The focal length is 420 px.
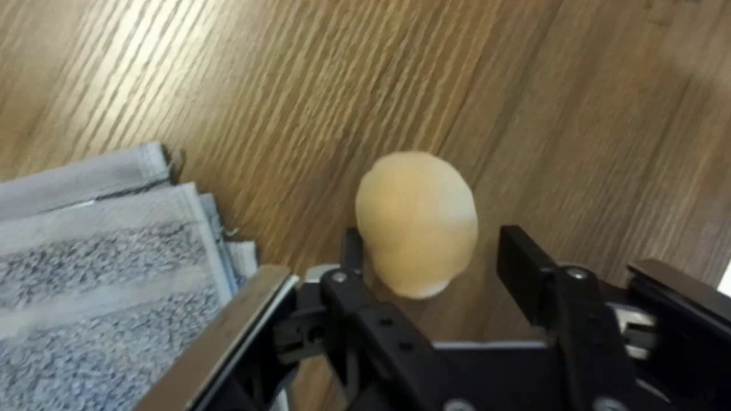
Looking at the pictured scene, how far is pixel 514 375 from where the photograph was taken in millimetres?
85

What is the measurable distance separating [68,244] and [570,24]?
0.729 ft

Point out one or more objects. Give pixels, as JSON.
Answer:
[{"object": "plush toy", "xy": [419, 228]}]

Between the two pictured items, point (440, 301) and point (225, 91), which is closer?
point (225, 91)

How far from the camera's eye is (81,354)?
159mm

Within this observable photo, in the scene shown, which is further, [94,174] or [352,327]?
[94,174]

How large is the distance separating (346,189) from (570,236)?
4.26 inches

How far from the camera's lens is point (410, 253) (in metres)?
0.154

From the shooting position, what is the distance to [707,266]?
0.700ft

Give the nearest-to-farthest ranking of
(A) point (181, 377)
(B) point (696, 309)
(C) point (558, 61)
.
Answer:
(A) point (181, 377), (B) point (696, 309), (C) point (558, 61)

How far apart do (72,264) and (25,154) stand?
4.3 centimetres

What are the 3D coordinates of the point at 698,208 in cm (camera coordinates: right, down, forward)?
(16.6, 0.1, 20.9)

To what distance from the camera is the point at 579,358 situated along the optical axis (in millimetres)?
81

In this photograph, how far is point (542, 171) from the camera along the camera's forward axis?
19.1cm

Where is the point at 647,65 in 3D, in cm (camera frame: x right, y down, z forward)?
(13.1, -6.5, 19.4)

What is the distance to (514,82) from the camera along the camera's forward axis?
183mm

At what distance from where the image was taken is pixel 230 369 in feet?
0.285

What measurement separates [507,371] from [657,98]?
0.578ft
